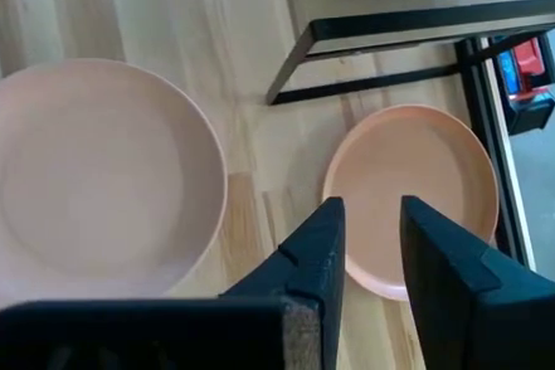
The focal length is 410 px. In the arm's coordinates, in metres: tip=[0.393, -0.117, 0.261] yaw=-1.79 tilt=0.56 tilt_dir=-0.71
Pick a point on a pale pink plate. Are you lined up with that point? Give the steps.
Pale pink plate: at (78, 186)
Going straight down, the gripper lands at: (261, 200)
Gap right in the image ≈ -0.146 m
Gap up in the image ≈ 0.011 m
Image right, in the arm's axes = (cos(yaw), sin(yaw)) = (cos(-1.79), sin(-1.79)) = (-0.217, -0.976)
Image up, in the arm's axes = (-sin(yaw), cos(yaw)) = (0.976, -0.217)
Move = gap right × image right + gap up × image up = -0.146 × (-0.217, -0.976) + 0.011 × (0.976, -0.217) = (0.042, 0.140) m
Target = tip + move = (0.393, -0.117) + (0.042, 0.140) = (0.435, 0.023) m
Length of the move = √(0.042² + 0.140²) = 0.146 m
Lined up (within 0.02 m)? 0.146 ≥ 0.02, so no
